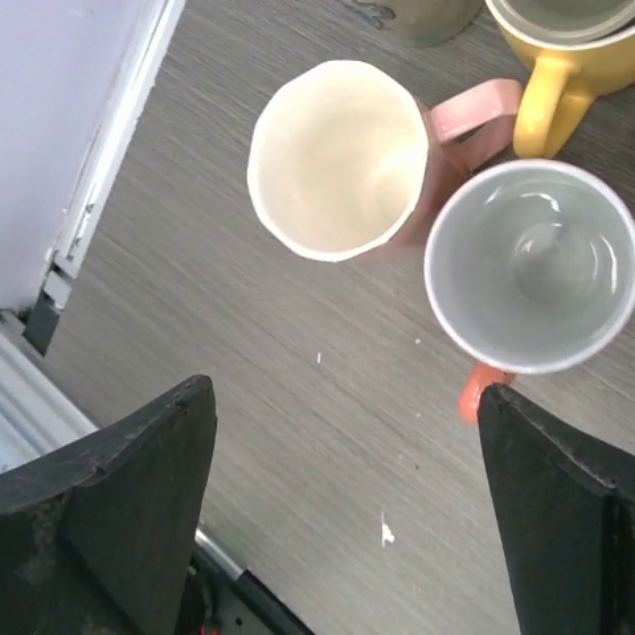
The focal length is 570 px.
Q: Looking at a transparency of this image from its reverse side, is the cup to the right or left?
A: left
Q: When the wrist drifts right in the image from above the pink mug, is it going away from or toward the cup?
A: toward
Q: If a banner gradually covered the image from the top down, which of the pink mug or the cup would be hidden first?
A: the pink mug
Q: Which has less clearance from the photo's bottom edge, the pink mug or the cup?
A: the cup
